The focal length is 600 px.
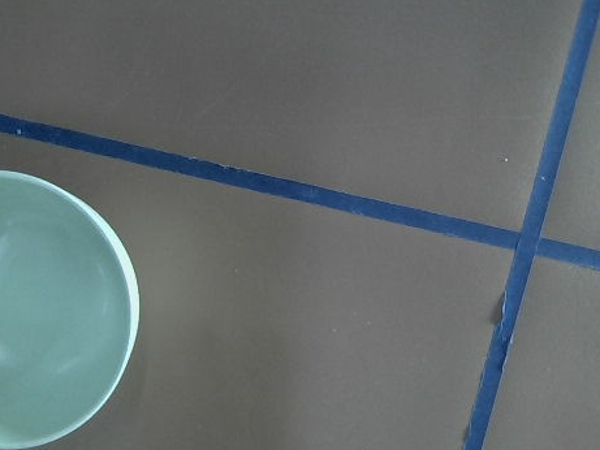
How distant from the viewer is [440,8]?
32.5 centimetres

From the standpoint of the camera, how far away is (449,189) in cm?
33.0

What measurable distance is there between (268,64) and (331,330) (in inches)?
5.98

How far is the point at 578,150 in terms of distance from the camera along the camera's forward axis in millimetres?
326

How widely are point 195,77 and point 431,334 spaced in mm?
194

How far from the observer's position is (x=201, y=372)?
34.1 centimetres

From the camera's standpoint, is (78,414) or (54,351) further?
(54,351)

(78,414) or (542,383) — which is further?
(542,383)

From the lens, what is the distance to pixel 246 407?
0.341m

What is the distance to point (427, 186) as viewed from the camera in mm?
330

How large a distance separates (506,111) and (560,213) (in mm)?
63

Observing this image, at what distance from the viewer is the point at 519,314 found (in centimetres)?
33.2

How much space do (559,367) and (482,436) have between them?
0.057 m

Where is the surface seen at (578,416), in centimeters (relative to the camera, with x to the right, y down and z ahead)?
(15.4, 10.6, 33.4)

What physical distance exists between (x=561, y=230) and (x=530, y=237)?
0.017 m

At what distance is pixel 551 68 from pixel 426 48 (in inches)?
2.64

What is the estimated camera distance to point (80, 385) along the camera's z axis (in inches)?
12.70

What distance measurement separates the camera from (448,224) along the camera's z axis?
13.02 inches

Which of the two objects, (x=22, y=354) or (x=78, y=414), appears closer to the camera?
(x=78, y=414)

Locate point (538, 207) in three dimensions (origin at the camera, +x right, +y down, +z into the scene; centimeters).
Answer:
(12.9, -0.9, 32.9)

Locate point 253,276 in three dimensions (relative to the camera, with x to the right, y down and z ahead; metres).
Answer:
(-0.026, 0.029, 0.337)
